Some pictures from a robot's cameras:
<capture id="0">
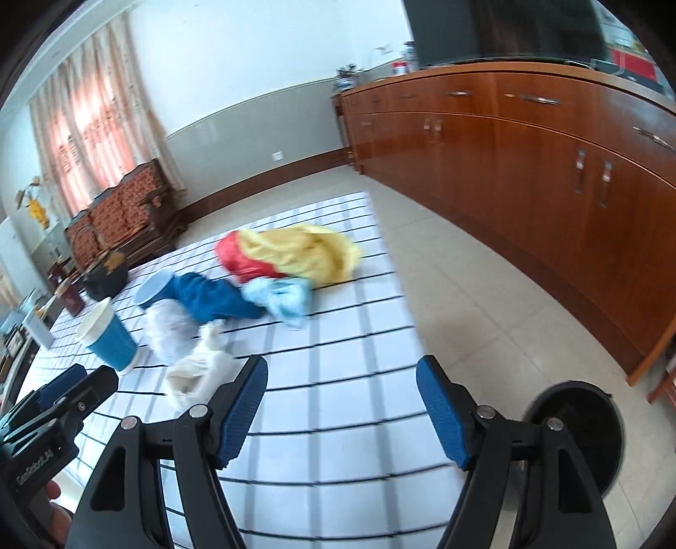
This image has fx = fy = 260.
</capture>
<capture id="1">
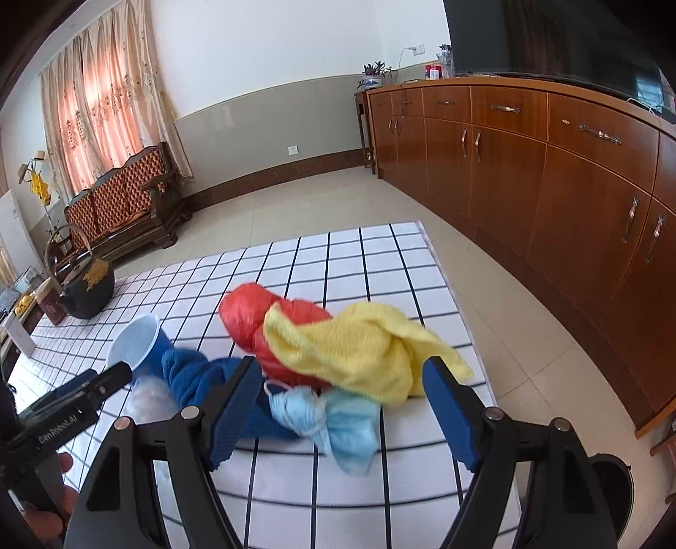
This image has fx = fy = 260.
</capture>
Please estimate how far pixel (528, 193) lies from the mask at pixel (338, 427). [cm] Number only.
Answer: 94.2
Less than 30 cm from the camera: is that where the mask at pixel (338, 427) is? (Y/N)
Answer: Y
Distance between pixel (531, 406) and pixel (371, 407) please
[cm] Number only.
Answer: 66.2
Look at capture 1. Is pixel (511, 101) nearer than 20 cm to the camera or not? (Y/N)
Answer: N
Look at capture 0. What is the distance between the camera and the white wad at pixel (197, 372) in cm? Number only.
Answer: 20.8
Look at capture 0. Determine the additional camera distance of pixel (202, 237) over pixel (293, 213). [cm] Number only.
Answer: 142.2
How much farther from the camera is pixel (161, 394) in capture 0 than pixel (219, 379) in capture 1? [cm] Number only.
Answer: 4.5
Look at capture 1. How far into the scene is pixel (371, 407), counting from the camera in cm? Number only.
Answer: 14.8
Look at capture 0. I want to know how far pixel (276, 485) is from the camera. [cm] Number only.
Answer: 13.4
